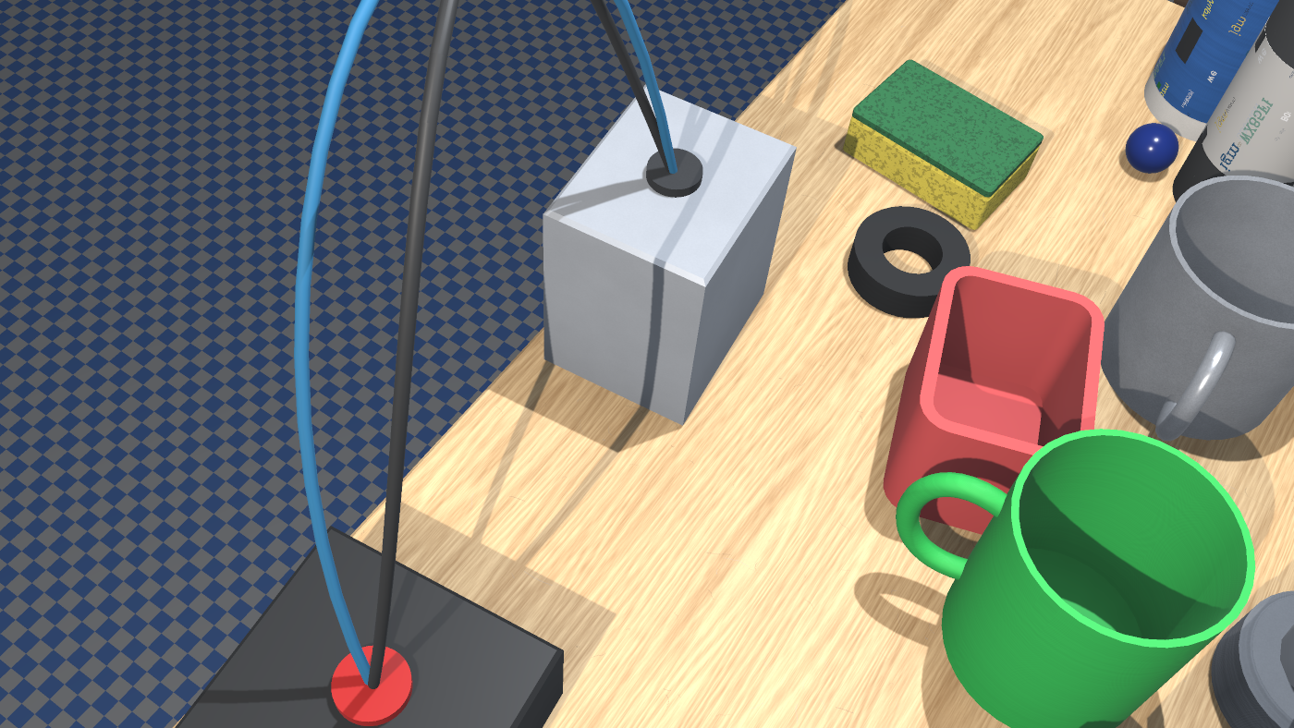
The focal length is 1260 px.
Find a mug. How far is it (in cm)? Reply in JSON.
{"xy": [1104, 559], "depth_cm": 56.8}
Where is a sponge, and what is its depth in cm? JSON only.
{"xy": [942, 143], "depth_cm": 68.8}
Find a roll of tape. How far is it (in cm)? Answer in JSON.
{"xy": [909, 236], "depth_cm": 67.8}
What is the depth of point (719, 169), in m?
0.56
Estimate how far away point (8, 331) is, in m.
1.60
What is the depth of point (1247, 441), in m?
0.63
